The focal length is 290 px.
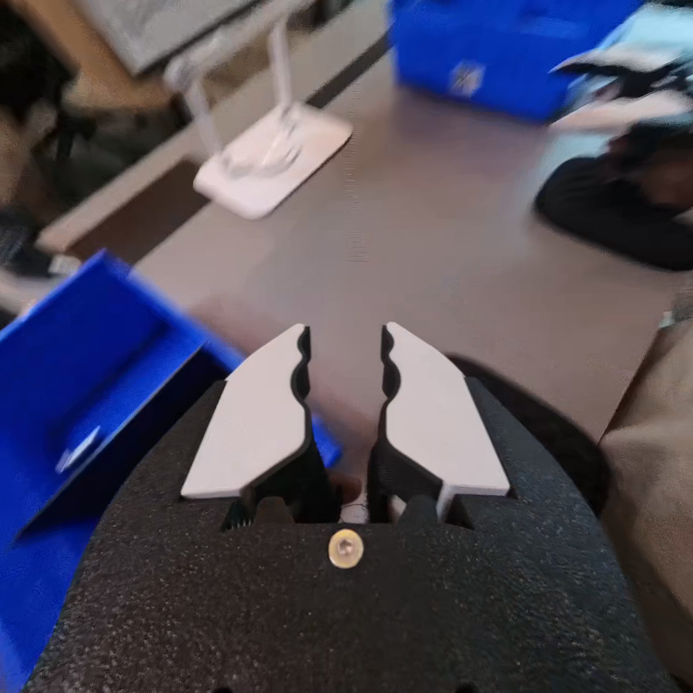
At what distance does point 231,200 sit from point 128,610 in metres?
0.489

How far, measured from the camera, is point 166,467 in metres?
0.068

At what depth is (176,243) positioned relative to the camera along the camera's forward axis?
41.9 cm

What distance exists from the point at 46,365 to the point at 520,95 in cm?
67.9

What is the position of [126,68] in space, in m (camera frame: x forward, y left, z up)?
(0.269, 0.203, 0.257)

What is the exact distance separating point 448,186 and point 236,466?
448mm

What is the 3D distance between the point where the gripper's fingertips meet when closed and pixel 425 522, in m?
0.099

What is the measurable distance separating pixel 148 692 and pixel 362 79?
72.6 cm

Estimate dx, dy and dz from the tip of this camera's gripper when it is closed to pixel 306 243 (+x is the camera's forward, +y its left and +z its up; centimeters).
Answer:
(24.7, 5.4, 13.0)

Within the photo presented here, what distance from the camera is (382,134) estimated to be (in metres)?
0.462

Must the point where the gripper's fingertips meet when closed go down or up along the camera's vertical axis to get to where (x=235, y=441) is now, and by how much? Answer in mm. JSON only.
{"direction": "down", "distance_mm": 33}

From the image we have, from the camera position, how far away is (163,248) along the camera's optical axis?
0.419 metres

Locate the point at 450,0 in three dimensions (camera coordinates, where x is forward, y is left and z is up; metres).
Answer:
(0.519, -0.187, 0.617)

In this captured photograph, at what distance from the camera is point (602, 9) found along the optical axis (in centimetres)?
43.2

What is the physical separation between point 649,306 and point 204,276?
1.685 feet

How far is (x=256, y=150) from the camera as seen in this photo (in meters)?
0.467

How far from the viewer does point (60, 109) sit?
1474mm

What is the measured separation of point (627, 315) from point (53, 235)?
78.1 cm

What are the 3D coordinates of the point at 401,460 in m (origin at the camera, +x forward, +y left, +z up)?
(0.069, -0.013, -0.027)

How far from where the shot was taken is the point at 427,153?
0.432 meters

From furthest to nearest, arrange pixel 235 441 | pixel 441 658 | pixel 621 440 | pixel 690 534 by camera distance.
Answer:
1. pixel 621 440
2. pixel 690 534
3. pixel 235 441
4. pixel 441 658

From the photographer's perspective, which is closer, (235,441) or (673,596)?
(235,441)

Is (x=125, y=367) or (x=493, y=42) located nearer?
(x=125, y=367)

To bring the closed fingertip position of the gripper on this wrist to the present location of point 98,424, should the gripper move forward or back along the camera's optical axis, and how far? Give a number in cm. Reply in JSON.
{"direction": "forward", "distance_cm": 17.8}

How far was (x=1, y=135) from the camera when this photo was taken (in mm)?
1991

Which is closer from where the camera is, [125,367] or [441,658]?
[441,658]

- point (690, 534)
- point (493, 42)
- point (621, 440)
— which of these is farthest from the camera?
point (493, 42)
